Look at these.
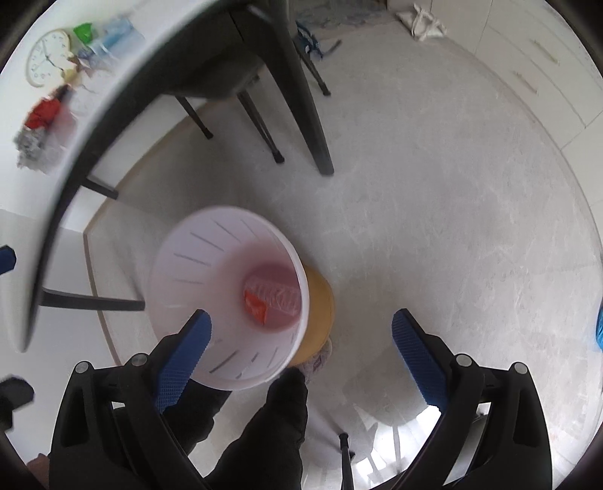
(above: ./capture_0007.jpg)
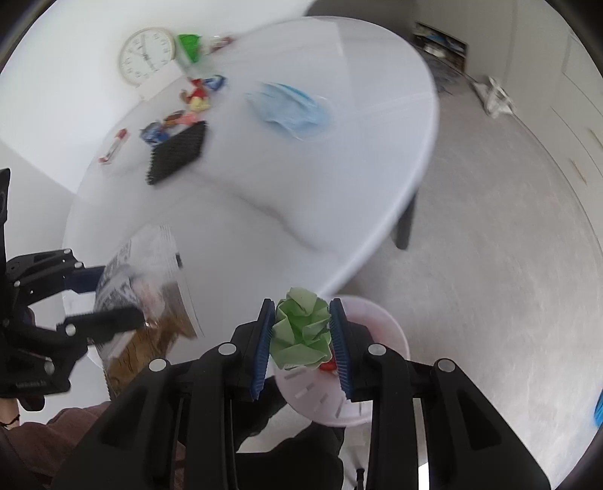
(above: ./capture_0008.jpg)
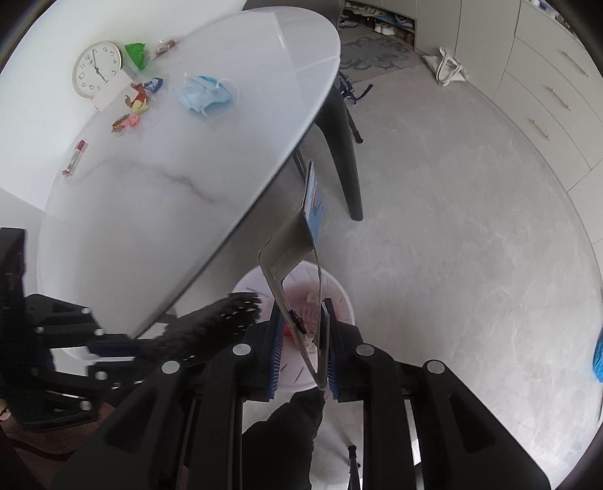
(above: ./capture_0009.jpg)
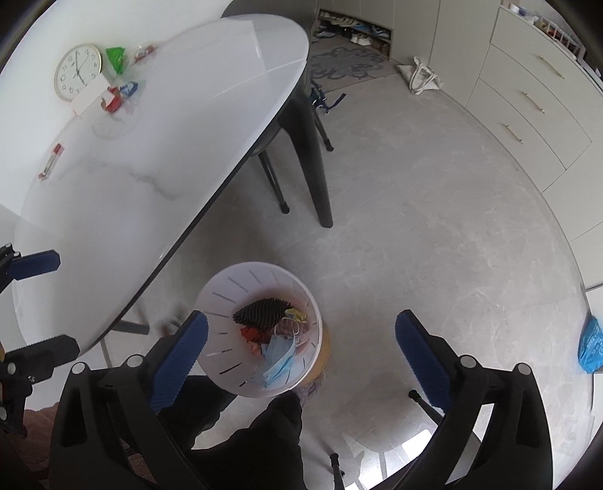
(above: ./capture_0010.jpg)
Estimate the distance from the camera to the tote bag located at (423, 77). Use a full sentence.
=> The distance from the camera to the tote bag located at (423, 77) is 1.150 metres.
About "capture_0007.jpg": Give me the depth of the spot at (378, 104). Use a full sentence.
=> The spot at (378, 104) appears at a camera distance of 0.835 metres.
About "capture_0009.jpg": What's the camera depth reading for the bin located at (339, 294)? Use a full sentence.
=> Measured from the camera, the bin located at (339, 294) is 0.408 metres away.
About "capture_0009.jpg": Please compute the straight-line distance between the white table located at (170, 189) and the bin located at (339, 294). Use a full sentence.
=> The segment joining the white table located at (170, 189) and the bin located at (339, 294) has a length of 0.323 metres.
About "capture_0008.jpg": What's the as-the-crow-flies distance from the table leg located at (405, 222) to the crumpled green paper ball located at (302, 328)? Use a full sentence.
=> The straight-line distance between the table leg located at (405, 222) and the crumpled green paper ball located at (302, 328) is 0.691 metres.
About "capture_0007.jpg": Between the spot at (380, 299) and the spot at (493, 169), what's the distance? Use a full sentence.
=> The spot at (493, 169) lies at a distance from the spot at (380, 299) of about 0.761 metres.
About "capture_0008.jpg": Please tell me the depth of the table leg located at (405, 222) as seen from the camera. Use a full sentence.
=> The table leg located at (405, 222) sits 0.694 metres from the camera.
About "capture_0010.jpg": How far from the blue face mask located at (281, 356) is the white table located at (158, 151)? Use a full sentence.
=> The direct distance between the white table located at (158, 151) and the blue face mask located at (281, 356) works out to 0.455 metres.
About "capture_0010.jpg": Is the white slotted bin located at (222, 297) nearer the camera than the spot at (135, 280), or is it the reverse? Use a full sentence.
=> Between the white slotted bin located at (222, 297) and the spot at (135, 280), the one that comes first in depth is the spot at (135, 280).
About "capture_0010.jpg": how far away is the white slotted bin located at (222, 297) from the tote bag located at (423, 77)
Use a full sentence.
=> Going straight from the tote bag located at (423, 77) to the white slotted bin located at (222, 297) covers 1.819 metres.
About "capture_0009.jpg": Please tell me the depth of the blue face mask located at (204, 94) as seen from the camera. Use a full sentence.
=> The camera is separated from the blue face mask located at (204, 94) by 0.301 metres.
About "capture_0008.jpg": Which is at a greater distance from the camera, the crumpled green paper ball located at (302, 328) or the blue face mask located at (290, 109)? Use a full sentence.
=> When the crumpled green paper ball located at (302, 328) and the blue face mask located at (290, 109) are compared by camera distance, the farther is the blue face mask.
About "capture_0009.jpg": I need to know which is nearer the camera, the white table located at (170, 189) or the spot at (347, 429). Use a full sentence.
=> In the depth comparison of the white table located at (170, 189) and the spot at (347, 429), the closer one is the white table located at (170, 189).
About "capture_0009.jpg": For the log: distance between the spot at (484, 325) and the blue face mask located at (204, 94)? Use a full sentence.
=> The distance separating the spot at (484, 325) and the blue face mask located at (204, 94) is roughly 1.172 metres.
